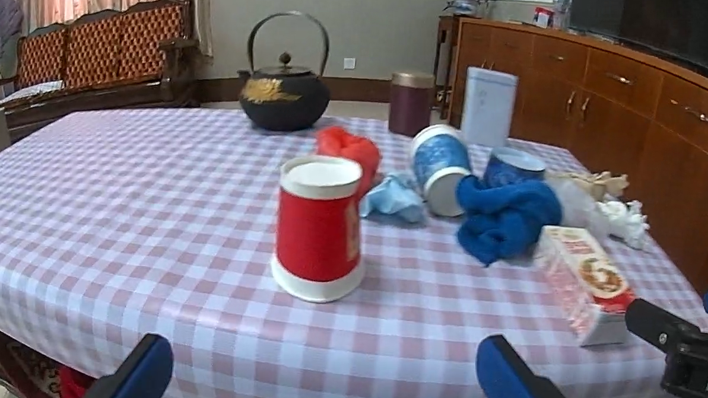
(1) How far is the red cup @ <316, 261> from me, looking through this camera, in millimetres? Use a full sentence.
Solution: The depth of the red cup @ <316, 261> is 232 millimetres.
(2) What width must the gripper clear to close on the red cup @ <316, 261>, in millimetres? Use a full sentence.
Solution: The breadth of the red cup @ <316, 261> is about 54 millimetres.
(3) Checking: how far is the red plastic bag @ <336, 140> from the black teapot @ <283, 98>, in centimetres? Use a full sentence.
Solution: Taking depth into account, the red plastic bag @ <336, 140> and the black teapot @ <283, 98> are 20.6 centimetres apart.
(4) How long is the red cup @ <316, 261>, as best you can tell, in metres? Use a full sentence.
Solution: Based on the photo, the length of the red cup @ <316, 261> is estimated at 0.102 metres.
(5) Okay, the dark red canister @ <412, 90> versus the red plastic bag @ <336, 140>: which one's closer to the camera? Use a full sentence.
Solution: Measured from the camera, the closer of the dark red canister @ <412, 90> and the red plastic bag @ <336, 140> is the red plastic bag.
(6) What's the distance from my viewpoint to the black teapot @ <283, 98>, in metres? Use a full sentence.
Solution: Relative to the camera, the black teapot @ <283, 98> sits at a depth of 0.509 metres.
